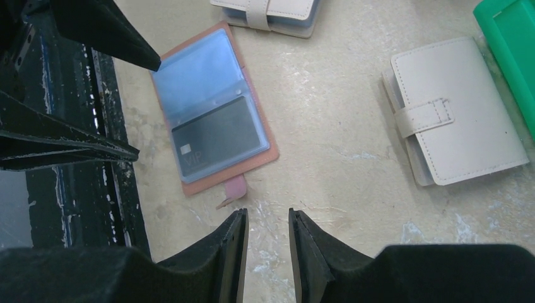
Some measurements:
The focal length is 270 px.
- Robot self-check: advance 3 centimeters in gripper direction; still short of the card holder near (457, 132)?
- yes
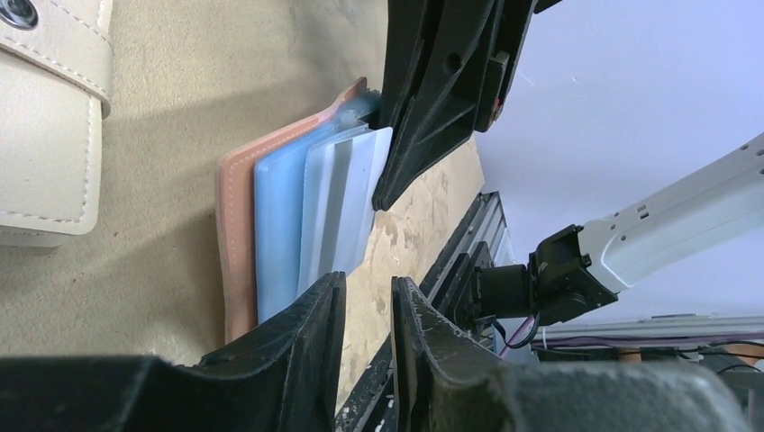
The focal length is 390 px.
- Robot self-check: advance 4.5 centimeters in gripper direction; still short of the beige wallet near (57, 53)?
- no
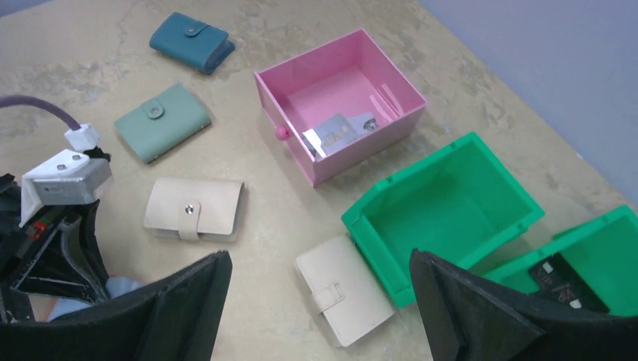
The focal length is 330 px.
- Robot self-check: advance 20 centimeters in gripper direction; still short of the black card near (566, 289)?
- no
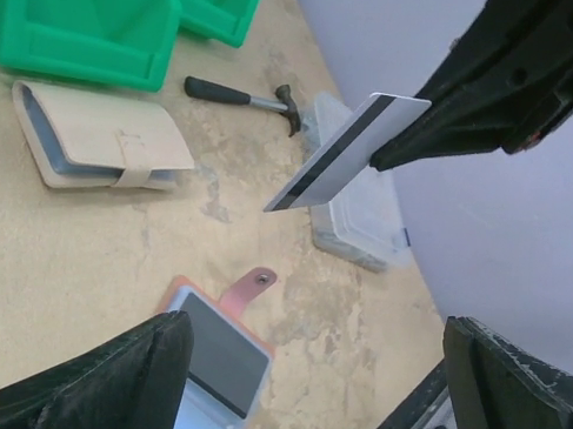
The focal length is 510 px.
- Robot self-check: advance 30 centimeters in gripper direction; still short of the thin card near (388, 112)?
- no
